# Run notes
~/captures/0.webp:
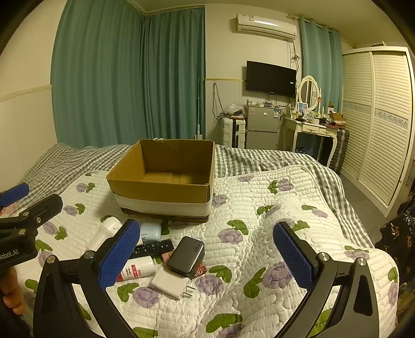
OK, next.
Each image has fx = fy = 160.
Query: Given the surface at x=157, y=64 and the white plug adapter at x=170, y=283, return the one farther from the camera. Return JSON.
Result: {"estimate": "surface at x=157, y=64"}
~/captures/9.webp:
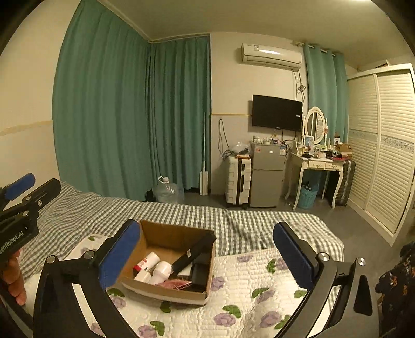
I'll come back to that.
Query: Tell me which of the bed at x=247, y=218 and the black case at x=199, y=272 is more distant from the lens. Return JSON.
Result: {"estimate": "bed"}
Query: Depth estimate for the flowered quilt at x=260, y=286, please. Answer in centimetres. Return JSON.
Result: {"estimate_cm": 32.7}
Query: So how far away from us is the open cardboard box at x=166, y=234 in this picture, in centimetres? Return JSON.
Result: {"estimate_cm": 42.8}
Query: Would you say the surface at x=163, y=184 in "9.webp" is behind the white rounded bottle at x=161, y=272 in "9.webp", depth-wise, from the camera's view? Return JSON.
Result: {"estimate": true}
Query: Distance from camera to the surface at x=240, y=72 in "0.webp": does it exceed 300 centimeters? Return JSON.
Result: {"estimate": false}
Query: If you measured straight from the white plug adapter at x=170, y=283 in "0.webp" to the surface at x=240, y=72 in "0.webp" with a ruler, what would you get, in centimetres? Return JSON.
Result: {"estimate_cm": 228.8}
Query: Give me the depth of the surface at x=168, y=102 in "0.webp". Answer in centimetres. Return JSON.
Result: {"estimate_cm": 209.6}
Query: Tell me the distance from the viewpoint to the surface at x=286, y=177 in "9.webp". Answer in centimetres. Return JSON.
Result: {"estimate_cm": 207.1}
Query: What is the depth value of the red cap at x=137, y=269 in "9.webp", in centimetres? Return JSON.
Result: {"estimate_cm": 34.0}
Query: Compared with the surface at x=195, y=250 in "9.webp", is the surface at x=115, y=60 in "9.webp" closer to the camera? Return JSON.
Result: {"estimate": false}
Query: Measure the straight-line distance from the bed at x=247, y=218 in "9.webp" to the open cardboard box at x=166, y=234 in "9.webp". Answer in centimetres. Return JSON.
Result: {"estimate_cm": 32.6}
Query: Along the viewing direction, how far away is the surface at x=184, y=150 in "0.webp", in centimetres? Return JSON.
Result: {"estimate_cm": 43.9}
